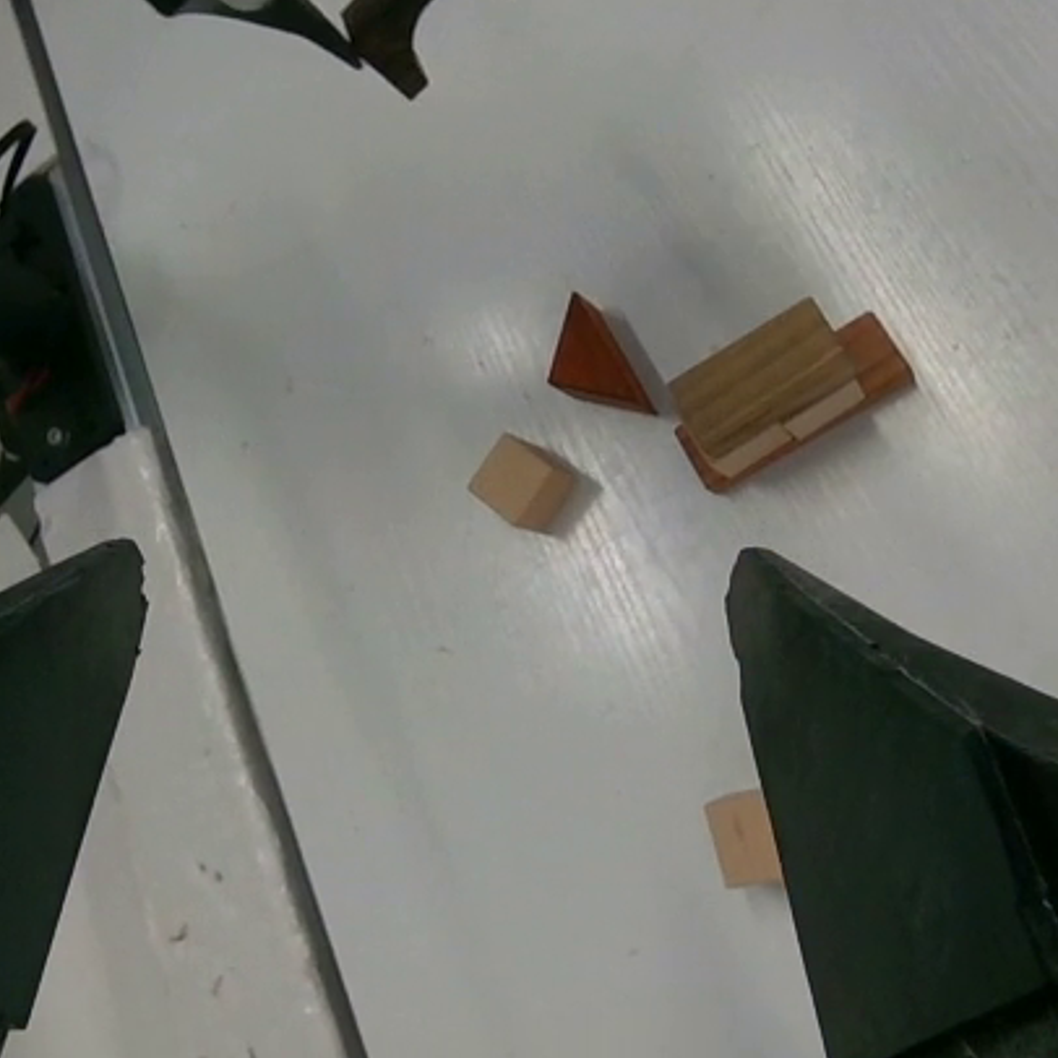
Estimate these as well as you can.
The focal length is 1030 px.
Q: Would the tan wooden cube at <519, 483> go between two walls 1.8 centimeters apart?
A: no
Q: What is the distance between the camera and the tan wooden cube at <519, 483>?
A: roughly 43 centimeters
